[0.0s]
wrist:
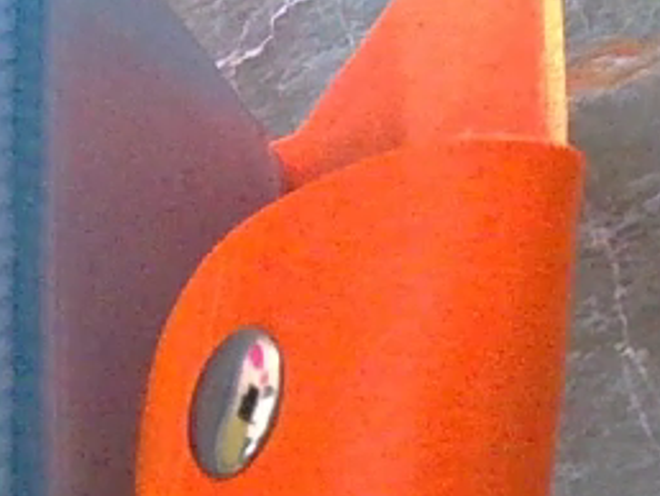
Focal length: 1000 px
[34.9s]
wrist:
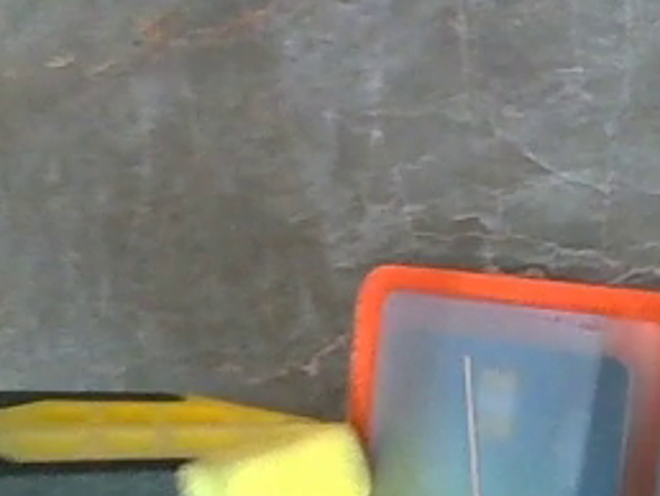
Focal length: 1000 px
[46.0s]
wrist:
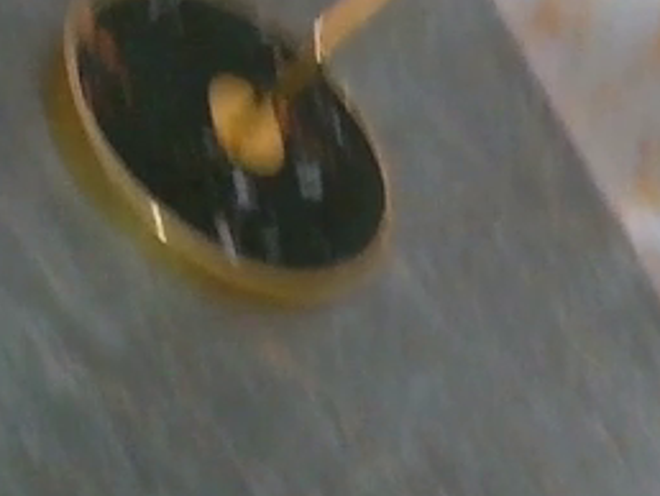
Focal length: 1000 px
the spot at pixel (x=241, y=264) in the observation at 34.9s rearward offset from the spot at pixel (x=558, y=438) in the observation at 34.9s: 71 mm
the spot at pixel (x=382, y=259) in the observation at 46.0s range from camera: 481 mm
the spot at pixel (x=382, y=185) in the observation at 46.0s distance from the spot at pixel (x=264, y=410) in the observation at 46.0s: 136 mm
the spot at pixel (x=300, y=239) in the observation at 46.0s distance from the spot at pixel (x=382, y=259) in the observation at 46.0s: 71 mm
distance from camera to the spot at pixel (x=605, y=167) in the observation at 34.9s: 153 mm
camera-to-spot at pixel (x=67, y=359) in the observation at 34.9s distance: 276 mm
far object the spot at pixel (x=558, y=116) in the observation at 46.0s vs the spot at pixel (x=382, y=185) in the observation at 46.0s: the spot at pixel (x=558, y=116) in the observation at 46.0s
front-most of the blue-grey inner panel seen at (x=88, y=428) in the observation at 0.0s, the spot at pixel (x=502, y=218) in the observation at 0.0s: the spot at pixel (x=502, y=218) in the observation at 0.0s
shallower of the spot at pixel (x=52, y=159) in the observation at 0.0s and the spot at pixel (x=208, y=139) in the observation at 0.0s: the spot at pixel (x=52, y=159) in the observation at 0.0s
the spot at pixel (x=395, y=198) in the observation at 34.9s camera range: 188 mm
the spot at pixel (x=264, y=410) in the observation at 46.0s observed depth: 388 mm
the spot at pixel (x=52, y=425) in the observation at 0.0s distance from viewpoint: 80 mm
